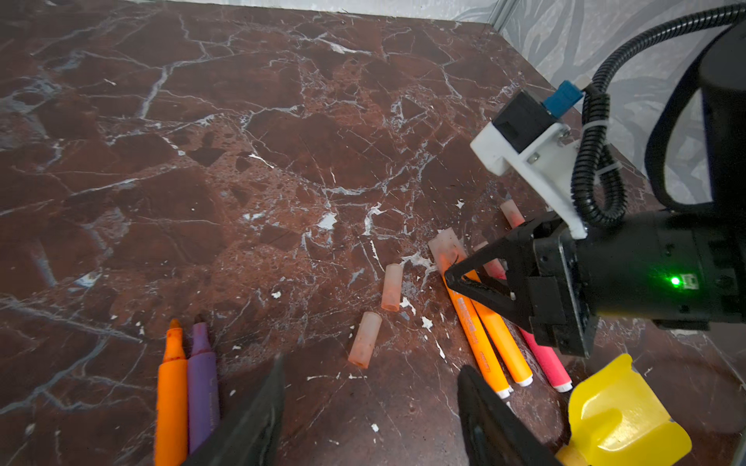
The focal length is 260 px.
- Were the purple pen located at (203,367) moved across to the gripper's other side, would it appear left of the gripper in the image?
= no
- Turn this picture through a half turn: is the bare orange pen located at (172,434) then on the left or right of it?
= right
